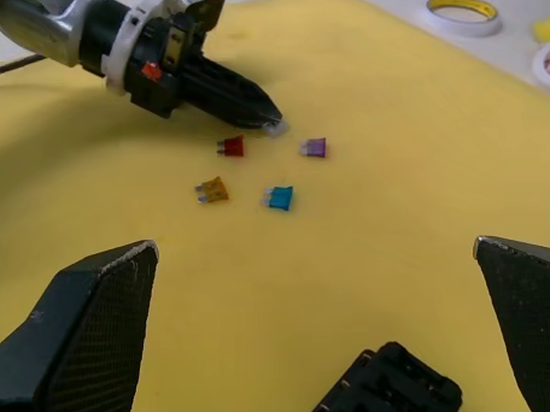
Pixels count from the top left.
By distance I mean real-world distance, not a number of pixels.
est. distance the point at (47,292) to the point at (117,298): 1.1 cm
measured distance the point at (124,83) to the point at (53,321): 28.4 cm
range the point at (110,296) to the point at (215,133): 27.4 cm
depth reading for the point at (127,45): 30.6 cm
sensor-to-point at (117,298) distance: 7.8 cm
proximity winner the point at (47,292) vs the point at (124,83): the point at (47,292)
